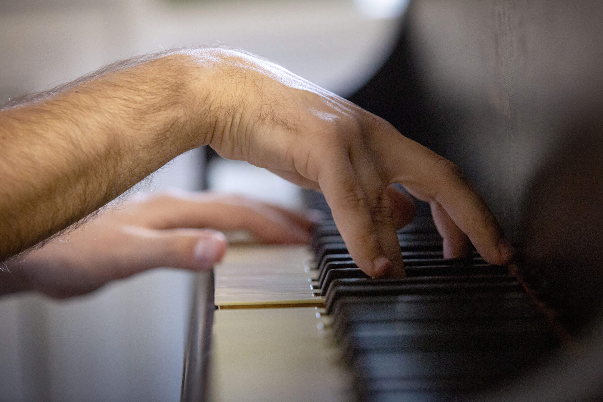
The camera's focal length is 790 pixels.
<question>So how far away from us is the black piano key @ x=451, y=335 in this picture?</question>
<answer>34.5 centimetres.</answer>
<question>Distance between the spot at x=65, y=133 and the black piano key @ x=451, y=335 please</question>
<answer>20.9 centimetres.</answer>
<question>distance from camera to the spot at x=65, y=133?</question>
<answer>39.3 centimetres.</answer>
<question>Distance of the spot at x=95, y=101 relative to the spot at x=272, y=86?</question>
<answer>9.2 centimetres.</answer>
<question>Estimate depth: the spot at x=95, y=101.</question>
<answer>40.6 centimetres.</answer>
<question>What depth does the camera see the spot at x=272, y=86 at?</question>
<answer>42.6 centimetres.</answer>
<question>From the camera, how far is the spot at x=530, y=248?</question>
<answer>39.1 centimetres.</answer>
